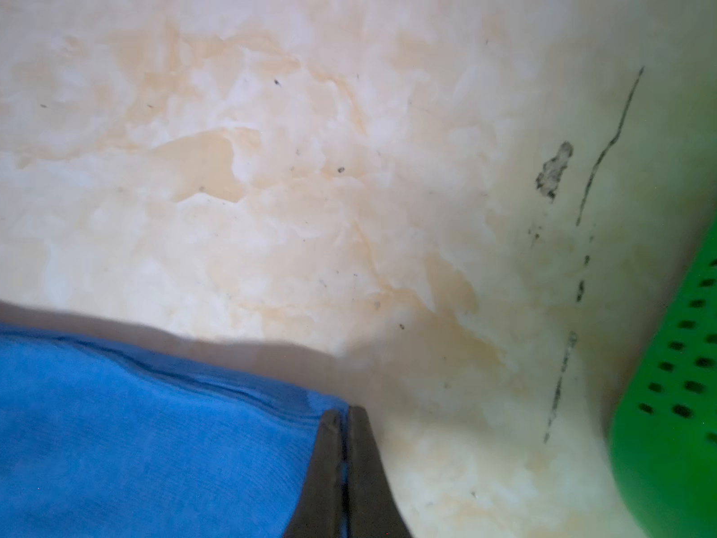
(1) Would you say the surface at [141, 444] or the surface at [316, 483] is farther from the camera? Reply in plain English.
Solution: Looking at the surface at [141, 444] and the surface at [316, 483], the one further back is the surface at [141, 444].
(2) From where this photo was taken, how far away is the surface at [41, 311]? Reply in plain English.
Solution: The camera depth at the surface at [41, 311] is 12.1 cm.
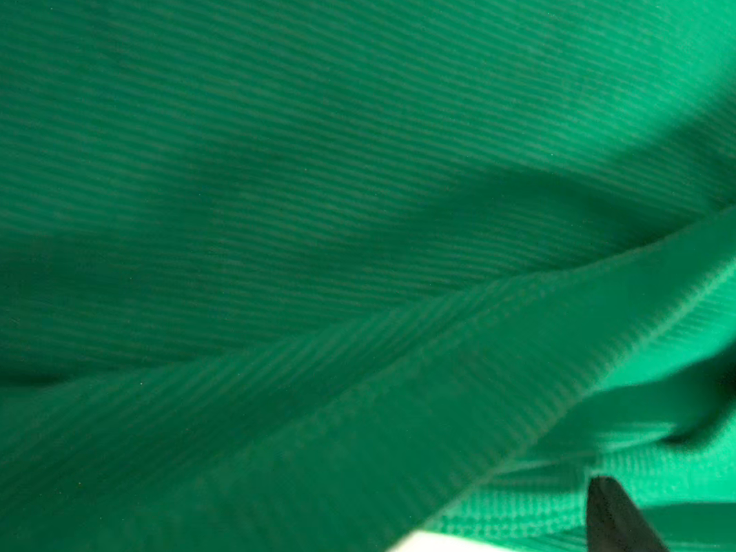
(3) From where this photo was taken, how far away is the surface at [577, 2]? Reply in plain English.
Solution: The camera depth at the surface at [577, 2] is 7.0 cm.
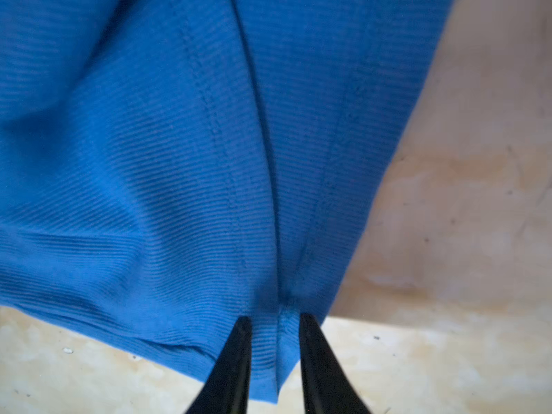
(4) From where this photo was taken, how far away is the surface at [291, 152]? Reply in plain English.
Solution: The camera depth at the surface at [291, 152] is 7.7 cm.
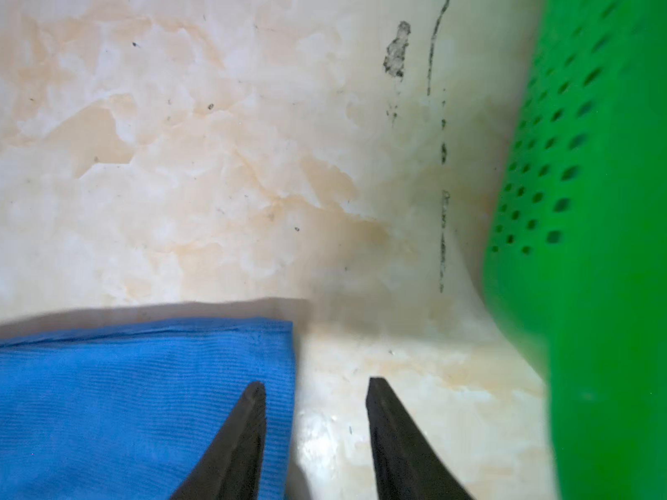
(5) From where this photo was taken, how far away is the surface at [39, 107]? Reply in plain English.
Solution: The camera depth at the surface at [39, 107] is 12.0 cm.
